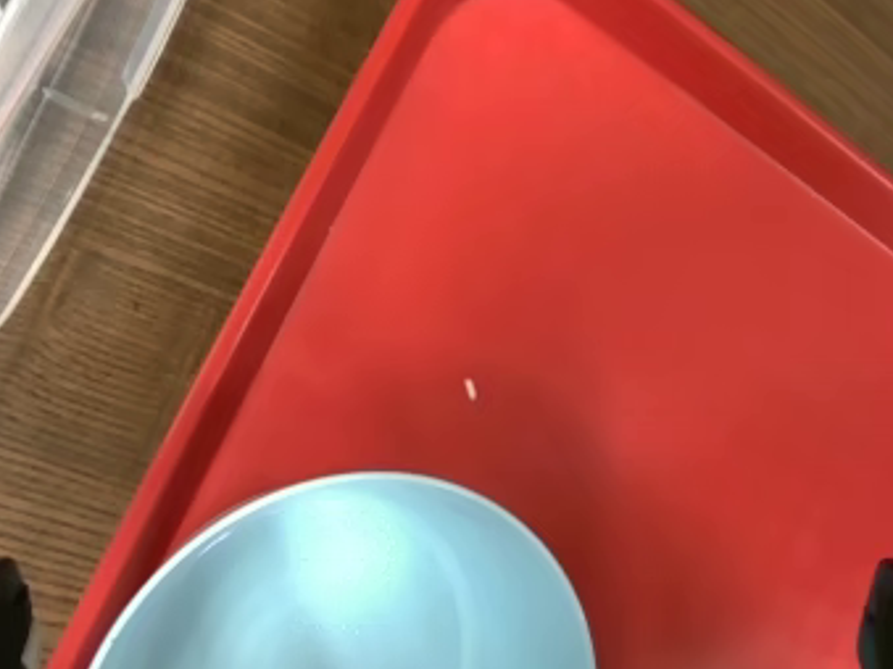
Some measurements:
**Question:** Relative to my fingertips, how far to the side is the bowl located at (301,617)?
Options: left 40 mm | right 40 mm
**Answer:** left 40 mm

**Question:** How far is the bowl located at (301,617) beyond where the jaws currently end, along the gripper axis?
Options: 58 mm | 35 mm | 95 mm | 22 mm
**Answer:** 95 mm

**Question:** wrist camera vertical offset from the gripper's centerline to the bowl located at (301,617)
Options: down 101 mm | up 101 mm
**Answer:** down 101 mm

